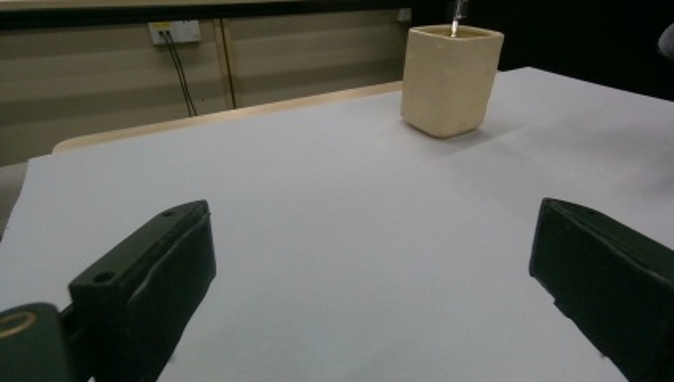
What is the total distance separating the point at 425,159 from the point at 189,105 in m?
1.316

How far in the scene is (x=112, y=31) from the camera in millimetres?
1168

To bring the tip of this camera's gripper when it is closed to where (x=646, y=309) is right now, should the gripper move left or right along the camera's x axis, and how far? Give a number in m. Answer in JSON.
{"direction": "right", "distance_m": 0.047}

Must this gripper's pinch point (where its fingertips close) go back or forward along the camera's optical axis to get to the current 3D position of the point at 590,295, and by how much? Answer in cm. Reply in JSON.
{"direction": "back", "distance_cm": 3.7}

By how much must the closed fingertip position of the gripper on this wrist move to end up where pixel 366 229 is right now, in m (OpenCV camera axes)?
(0.012, 0.022, 0.150)

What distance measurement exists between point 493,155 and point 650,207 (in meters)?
0.136

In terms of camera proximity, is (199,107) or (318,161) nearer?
(318,161)

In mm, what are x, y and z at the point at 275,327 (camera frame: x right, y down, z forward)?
(-35, 76, 192)

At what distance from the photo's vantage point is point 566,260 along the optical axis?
0.272 ft

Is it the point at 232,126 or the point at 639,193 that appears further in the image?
the point at 232,126

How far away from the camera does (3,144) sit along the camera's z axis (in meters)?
1.158

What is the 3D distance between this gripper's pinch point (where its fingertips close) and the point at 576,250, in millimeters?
57

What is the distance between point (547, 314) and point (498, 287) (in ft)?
0.096

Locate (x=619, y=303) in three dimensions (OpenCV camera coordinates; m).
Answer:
(0.057, 0.022, 0.069)

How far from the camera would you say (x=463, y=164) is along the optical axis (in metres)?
0.350

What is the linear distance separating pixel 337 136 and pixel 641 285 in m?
0.353

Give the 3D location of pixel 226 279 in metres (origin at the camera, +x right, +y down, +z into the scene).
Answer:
(-0.071, 0.056, 0.221)

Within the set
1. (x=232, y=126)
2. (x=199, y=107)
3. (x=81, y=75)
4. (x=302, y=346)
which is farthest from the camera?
(x=199, y=107)

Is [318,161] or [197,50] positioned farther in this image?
[197,50]

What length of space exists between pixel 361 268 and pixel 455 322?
6.6 centimetres

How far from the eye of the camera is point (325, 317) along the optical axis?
0.198 m

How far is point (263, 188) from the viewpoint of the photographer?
31.0 cm

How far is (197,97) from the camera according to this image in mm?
1435

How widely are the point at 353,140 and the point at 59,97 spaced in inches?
50.50

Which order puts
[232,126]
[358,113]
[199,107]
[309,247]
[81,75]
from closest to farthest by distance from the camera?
[309,247] < [232,126] < [358,113] < [81,75] < [199,107]

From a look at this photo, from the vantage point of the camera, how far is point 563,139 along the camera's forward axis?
40.1cm

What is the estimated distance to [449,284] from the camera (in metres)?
0.219
